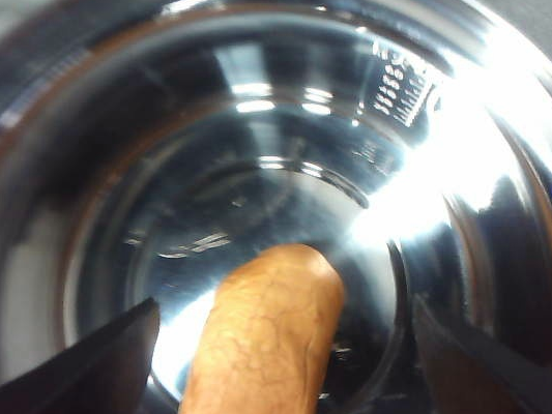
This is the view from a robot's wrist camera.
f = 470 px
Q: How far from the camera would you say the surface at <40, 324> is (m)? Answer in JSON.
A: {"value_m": 0.21}
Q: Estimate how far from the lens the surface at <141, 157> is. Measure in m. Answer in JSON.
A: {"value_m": 0.23}
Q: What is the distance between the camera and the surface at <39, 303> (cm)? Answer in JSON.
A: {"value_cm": 21}
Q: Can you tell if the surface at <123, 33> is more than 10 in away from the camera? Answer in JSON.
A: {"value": false}
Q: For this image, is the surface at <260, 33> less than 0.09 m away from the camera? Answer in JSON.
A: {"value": false}
